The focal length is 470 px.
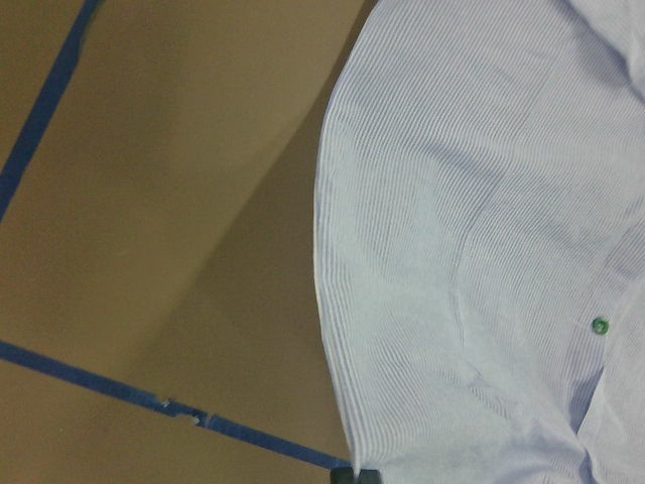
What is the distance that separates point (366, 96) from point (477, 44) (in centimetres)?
8.4

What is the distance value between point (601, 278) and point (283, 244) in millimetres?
258

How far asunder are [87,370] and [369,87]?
0.25 meters

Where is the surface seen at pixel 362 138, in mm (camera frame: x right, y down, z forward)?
(25, -68, 301)

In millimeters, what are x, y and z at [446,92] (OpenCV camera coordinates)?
(82, -101, 310)

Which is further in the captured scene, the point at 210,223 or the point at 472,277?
the point at 472,277

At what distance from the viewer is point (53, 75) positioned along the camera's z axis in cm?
25.1

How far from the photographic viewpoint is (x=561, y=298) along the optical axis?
36.3 centimetres

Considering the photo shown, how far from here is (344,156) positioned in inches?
11.66

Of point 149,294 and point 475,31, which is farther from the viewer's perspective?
point 475,31

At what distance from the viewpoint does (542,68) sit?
0.33 m

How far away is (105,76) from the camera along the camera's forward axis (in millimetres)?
258

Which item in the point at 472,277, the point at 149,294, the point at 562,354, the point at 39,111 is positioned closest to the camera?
the point at 39,111

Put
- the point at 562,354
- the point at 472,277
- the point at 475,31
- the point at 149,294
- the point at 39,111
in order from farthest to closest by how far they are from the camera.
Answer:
the point at 562,354
the point at 472,277
the point at 475,31
the point at 149,294
the point at 39,111

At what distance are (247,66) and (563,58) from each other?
22.2cm

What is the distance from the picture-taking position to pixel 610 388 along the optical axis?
382mm

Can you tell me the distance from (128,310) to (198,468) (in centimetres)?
11.9

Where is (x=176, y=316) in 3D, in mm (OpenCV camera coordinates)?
(-91, 44, 292)

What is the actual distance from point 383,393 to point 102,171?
19.6cm

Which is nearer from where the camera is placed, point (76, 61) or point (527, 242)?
point (76, 61)

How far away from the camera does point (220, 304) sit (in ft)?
0.98

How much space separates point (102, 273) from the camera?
27.6 cm

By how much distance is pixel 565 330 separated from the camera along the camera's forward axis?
36.6cm
